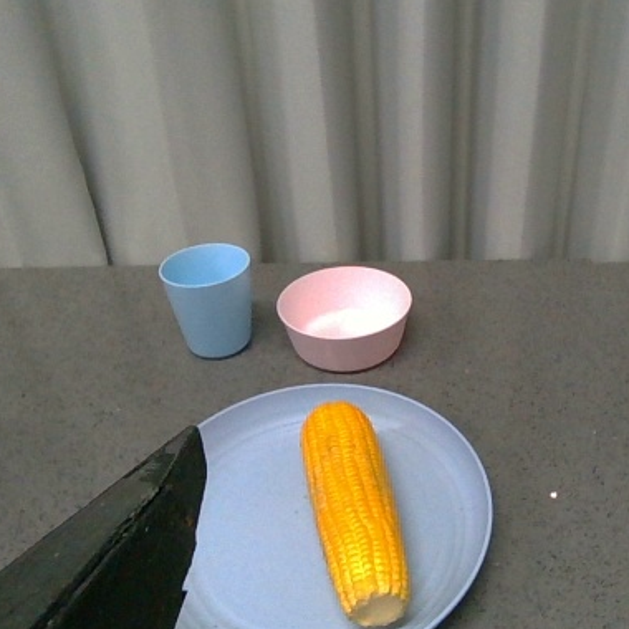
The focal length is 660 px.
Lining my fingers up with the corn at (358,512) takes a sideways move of 3.6 centimetres left.
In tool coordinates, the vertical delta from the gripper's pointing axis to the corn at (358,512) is 22.5 centimetres down.
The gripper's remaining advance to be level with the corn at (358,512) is 18.7 centimetres.
